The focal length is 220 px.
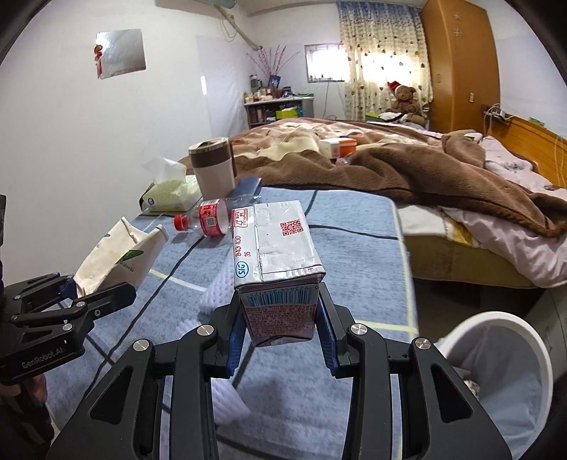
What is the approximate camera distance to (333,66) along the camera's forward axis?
6.317ft

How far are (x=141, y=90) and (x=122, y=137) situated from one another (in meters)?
0.37

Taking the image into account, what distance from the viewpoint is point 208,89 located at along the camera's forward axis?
5.321 feet

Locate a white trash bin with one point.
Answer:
(503, 357)

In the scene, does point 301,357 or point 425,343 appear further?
point 301,357

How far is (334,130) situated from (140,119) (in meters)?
1.29

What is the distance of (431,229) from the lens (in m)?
0.48

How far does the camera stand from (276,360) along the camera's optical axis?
0.601 feet

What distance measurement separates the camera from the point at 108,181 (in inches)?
40.28

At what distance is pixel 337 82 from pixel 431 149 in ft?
7.07

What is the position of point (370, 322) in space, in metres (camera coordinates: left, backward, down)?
(-0.095, -0.198, 0.091)

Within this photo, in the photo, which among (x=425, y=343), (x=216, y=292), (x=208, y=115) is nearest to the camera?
(x=425, y=343)

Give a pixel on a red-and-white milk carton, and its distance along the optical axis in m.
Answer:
[276,262], 0.084 m

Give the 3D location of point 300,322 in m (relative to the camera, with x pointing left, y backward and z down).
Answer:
(-0.011, -0.101, 0.043)

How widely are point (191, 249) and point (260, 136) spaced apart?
38.87 inches

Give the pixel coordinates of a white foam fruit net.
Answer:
(228, 403)

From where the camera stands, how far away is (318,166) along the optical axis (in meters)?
0.60

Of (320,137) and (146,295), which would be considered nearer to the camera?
(146,295)

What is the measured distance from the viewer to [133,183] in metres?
1.21

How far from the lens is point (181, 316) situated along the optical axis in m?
0.23
